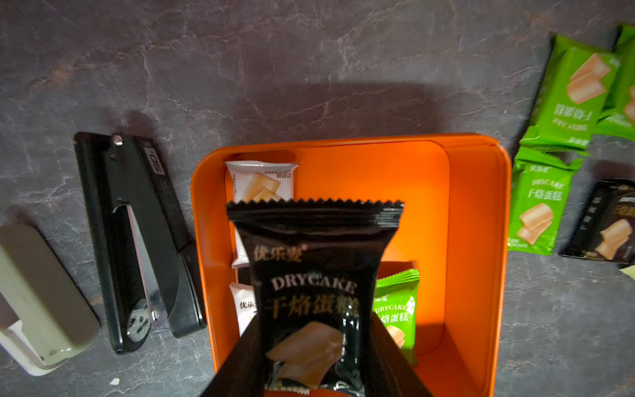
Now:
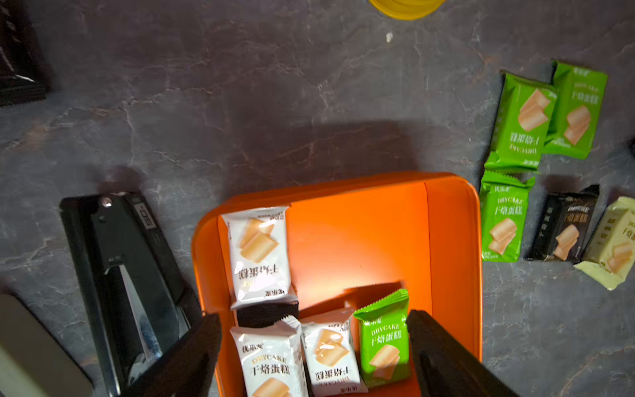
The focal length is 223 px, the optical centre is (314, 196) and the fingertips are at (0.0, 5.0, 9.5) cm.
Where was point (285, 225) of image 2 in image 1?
[292, 184]
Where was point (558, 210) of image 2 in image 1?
[608, 200]
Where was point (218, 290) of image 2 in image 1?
[220, 244]
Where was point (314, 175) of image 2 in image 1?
[327, 136]
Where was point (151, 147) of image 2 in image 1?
[165, 94]
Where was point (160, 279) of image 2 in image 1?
[165, 225]
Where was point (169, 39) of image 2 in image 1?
out of view
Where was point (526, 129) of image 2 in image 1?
[576, 101]
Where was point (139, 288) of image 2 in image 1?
[143, 230]
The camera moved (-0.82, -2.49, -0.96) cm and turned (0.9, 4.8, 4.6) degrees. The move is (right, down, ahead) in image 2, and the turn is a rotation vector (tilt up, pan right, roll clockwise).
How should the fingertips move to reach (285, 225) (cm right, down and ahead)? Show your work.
Match in image 1: (292, 184)
Lens distortion: small, but non-square pixels can throw off triangulation
Depth by eye ≈ 17.6 cm
Right of the camera ≈ -2.3 cm
Down from the camera ≈ 2.1 cm
Offset = (right, down, depth) − fingertips = (-2.3, 2.1, 17.6) − (0.0, 5.0, 9.5) = (-2.3, -2.9, 8.1) cm
Between the fingers? no
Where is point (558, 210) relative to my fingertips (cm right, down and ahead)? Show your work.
Match in image 1: (608, 200)
Lens distortion: small
With the camera's turn undone = (608, 200) rotated by (-0.9, -4.8, -4.6) degrees = (561, 182)
Parallax in y = 182 − 210 = -28 px
Pixels from centre = 182 − 196 = -14 px
Depth = (focal length × move down − pixels from centre × move ahead) / parallax = (223 × (-2.49) − (-14) × (-0.96)) / (-28) = (-555.27 − 13.44) / (-28) = -568.71 / (-28) = 20.3 cm
Right of the camera ≈ 22.3 cm
Down from the camera ≈ 1.1 cm
Offset = (right, down, depth) − fingertips = (22.3, 1.1, 20.3) − (0.0, 5.0, 9.5) = (22.3, -3.9, 10.8) cm
Between the fingers? no
